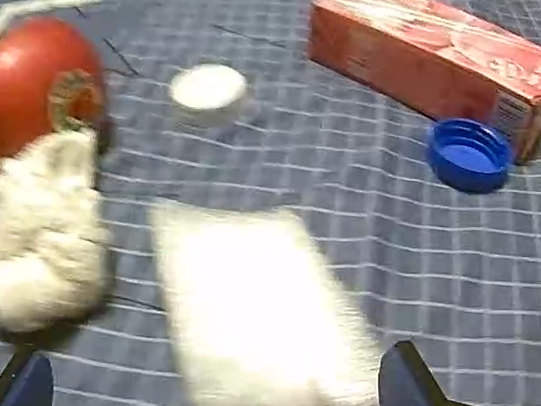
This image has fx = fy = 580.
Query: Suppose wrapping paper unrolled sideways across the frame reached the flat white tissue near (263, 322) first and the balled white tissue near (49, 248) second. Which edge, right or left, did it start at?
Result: right
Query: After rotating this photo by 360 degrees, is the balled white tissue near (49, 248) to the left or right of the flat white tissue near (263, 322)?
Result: left
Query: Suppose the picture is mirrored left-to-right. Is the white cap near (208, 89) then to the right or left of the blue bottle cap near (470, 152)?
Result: right
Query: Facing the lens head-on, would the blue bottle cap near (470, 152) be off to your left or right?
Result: left
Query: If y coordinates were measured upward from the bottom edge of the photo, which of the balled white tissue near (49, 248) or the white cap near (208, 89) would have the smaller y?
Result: the balled white tissue
